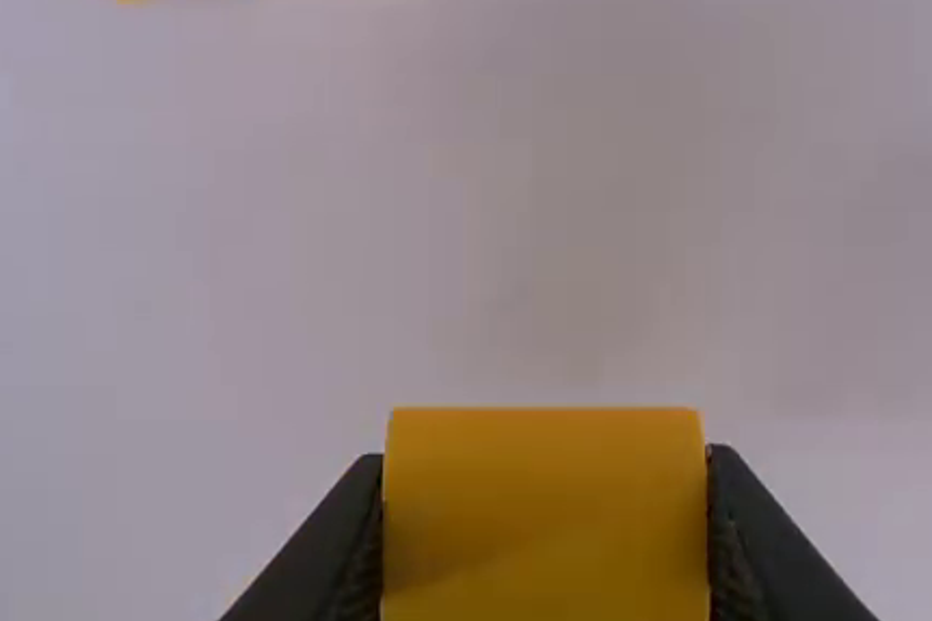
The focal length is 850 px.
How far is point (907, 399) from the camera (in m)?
0.173
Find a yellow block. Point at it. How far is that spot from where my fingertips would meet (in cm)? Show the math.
Where the fingertips would meet: pixel (540, 498), depth: about 9.5 cm
Yellow block: pixel (543, 533), depth: about 8.2 cm
Forward = object depth - fingertip depth = 8.2 - 9.5 = -1.3 cm
Right of the fingertips: about 0.0 cm
Down from the fingertips: about -0.1 cm
Total distance = sqrt(forward^2 + right^2 + down^2) = sqrt((-1.3)^2 + 0.0^2 + (-0.1)^2) = 1.3 cm
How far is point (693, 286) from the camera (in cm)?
16.4
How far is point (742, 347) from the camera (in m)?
0.169
